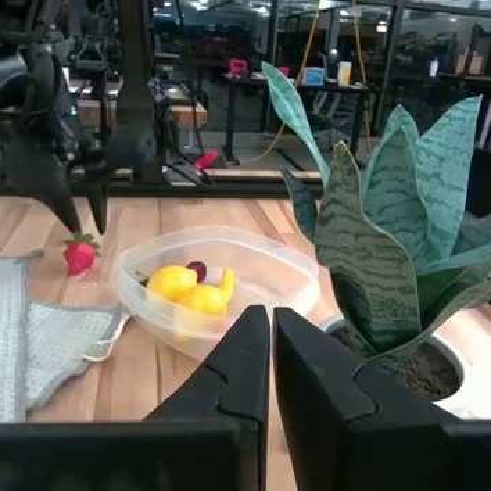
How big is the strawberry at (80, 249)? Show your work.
Real span ≈ 4.3 cm
Opposite edges: (76, 233), (87, 269)
Span in the image = sqrt((87 - 76)^2 + (269 - 233)^2) = 38 px
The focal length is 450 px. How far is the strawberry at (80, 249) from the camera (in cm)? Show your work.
Depth = focal length * real span / span in the image = 450 * 4.3 / 38 = 50.9 cm
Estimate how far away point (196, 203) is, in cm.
73.1
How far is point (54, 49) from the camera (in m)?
0.423
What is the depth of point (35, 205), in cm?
66.1
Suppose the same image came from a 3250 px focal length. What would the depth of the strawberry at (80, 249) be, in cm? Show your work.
Depth = focal length * real span / span in the image = 3250 * 4.3 / 38 = 367.8 cm
